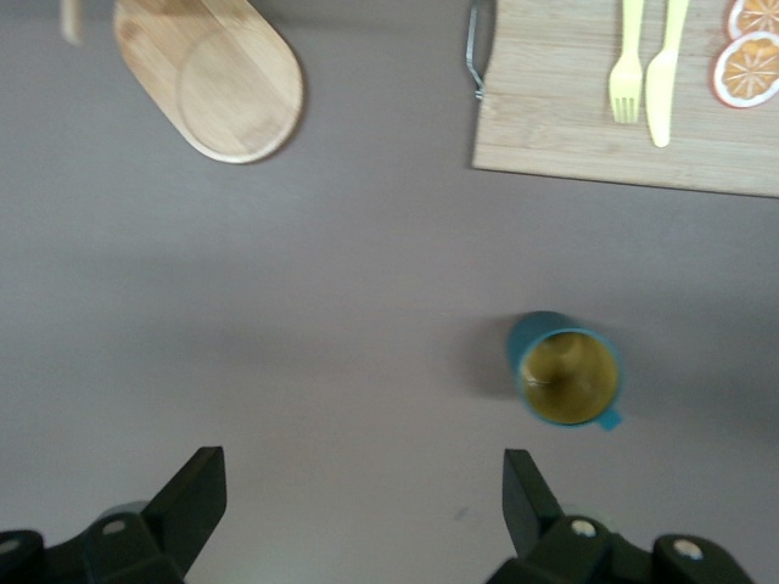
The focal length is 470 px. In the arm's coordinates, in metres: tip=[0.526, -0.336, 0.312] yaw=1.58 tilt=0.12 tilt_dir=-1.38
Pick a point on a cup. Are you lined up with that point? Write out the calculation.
Cup: pixel (566, 370)
Where the gripper would land: (420, 323)
Error right in the image ≈ 0.143 m
Error up in the image ≈ -0.044 m
Image right, in the arm's axes = (cos(yaw), sin(yaw)) = (cos(1.58), sin(1.58)) = (-0.009, 1.000)
Image up, in the arm's axes = (-sin(yaw), cos(yaw)) = (-1.000, -0.009)
Move = error right · image right + error up · image up = 0.143 · (-0.009, 1.000) + (-0.044) · (-1.000, -0.009) = (0.043, 0.143) m
New position = tip + move = (0.526, -0.336) + (0.043, 0.143) = (0.569, -0.193) m
Length of the move = √(0.043² + 0.143²) = 0.149 m
Lined up (within 0.02 m)? 0.149 ≥ 0.02, so no
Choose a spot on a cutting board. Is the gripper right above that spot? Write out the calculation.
Cutting board: pixel (548, 124)
Where the gripper would land: (420, 323)
Error right in the image ≈ 0.121 m
Error up in the image ≈ 0.185 m
Image right, in the arm's axes = (cos(yaw), sin(yaw)) = (cos(1.58), sin(1.58)) = (-0.009, 1.000)
Image up, in the arm's axes = (-sin(yaw), cos(yaw)) = (-1.000, -0.009)
Move = error right · image right + error up · image up = 0.121 · (-0.009, 1.000) + 0.185 · (-1.000, -0.009) = (-0.186, 0.119) m
New position = tip + move = (0.526, -0.336) + (-0.186, 0.119) = (0.340, -0.217) m
Length of the move = √((-0.186)² + 0.119²) = 0.221 m
Lined up (within 0.02 m)? 0.221 ≥ 0.02, so no
